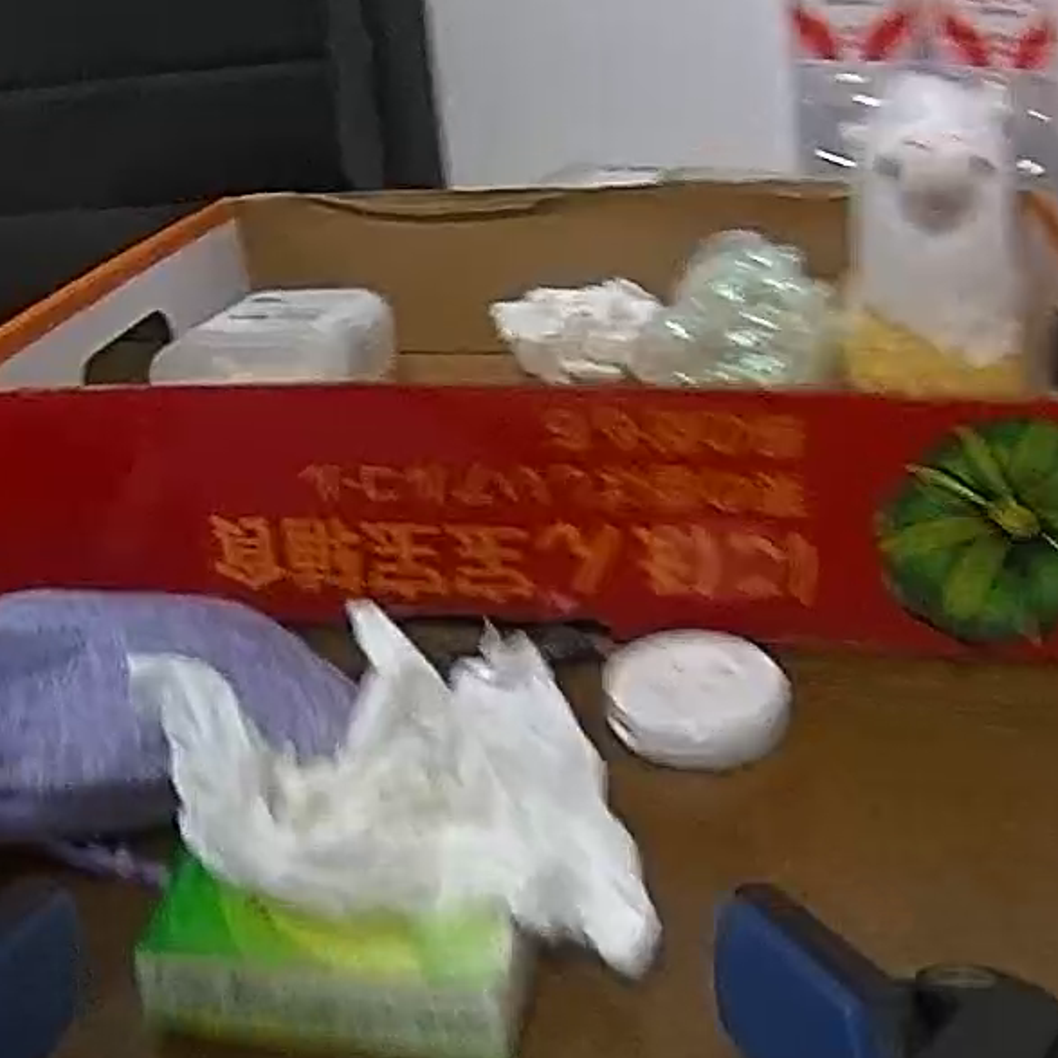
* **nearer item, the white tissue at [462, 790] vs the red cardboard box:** white tissue
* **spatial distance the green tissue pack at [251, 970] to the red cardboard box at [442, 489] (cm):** 13.8
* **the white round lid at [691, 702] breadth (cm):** 4.1
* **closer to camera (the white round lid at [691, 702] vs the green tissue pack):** green tissue pack
